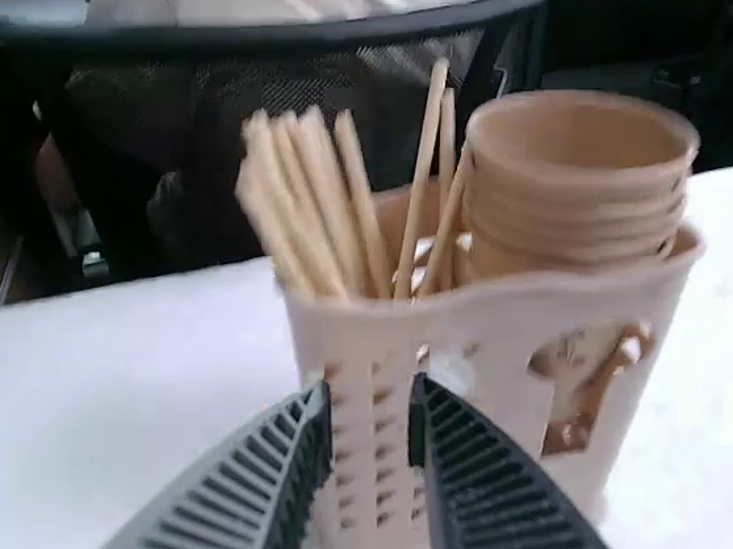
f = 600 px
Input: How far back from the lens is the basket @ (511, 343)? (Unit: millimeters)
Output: 201 mm.
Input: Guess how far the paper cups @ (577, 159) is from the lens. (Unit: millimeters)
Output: 237 mm.
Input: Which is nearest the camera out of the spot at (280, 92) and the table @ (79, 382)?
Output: The table @ (79, 382).
